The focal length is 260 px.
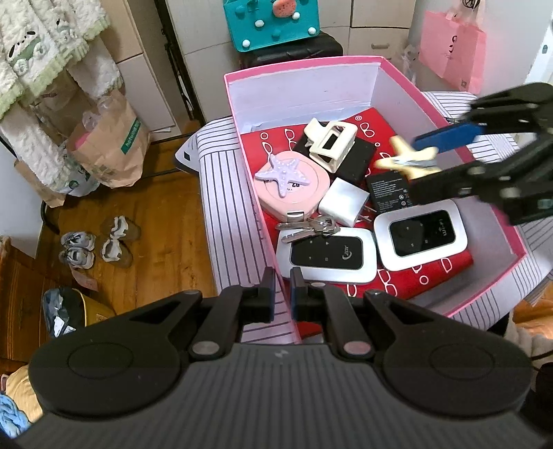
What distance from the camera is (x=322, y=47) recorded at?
0.744m

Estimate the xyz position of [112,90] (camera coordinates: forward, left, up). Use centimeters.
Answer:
(81.9, 69.7, 51.4)

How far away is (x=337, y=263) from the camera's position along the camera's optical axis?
0.761 feet

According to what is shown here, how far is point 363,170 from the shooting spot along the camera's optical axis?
0.276m

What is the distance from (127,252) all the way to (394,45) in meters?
1.565

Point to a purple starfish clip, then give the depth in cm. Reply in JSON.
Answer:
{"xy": [283, 174], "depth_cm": 25.4}

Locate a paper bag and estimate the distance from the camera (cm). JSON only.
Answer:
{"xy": [111, 148], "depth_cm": 79.9}

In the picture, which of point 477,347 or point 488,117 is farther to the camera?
point 488,117

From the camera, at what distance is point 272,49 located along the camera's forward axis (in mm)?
728

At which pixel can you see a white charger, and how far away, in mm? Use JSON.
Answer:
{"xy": [342, 202], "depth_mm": 257}

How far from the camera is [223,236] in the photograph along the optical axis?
0.925 ft

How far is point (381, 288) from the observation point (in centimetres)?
22.3

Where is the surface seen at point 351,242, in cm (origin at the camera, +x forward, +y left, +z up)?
(24.2, -6.9, -2.8)

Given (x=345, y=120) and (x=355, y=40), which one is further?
(x=355, y=40)

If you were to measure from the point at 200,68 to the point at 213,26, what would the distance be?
19.6 cm

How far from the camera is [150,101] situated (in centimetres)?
103.2

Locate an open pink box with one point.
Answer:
(238, 114)

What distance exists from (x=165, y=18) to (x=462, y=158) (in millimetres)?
1018

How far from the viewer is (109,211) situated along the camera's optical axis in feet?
3.598

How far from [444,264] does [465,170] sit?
0.472 feet

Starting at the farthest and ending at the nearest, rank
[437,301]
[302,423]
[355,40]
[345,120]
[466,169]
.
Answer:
1. [355,40]
2. [345,120]
3. [437,301]
4. [466,169]
5. [302,423]
